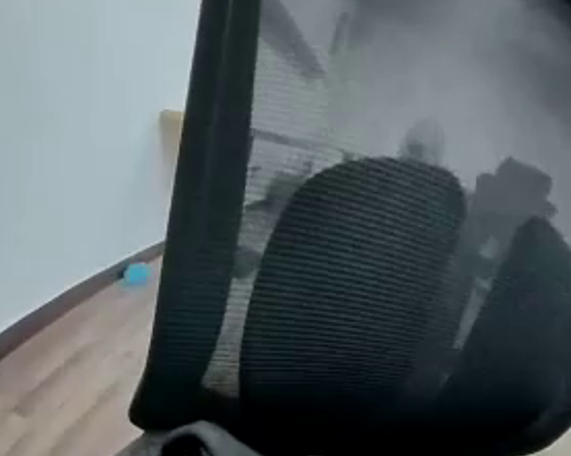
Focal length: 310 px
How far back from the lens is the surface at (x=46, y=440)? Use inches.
21.5
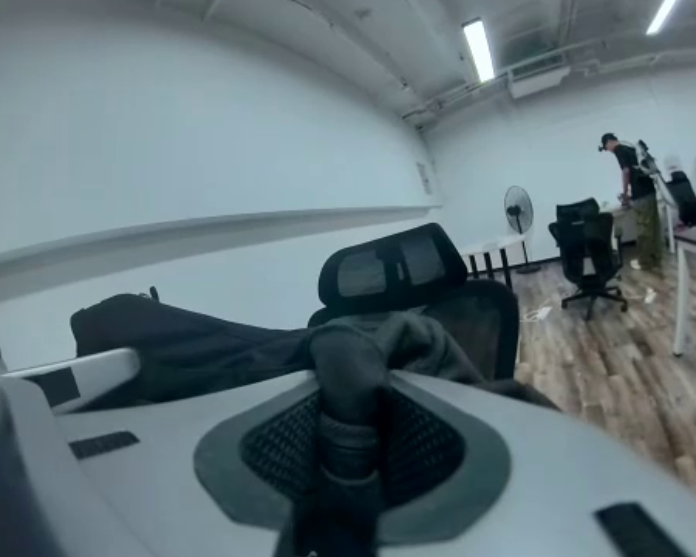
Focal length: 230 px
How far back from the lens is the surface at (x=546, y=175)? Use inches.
103.5
